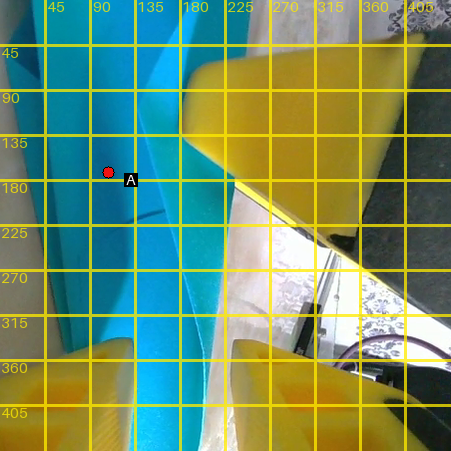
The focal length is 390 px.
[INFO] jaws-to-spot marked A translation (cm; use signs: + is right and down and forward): [-1.6, -4.4, 0.8]
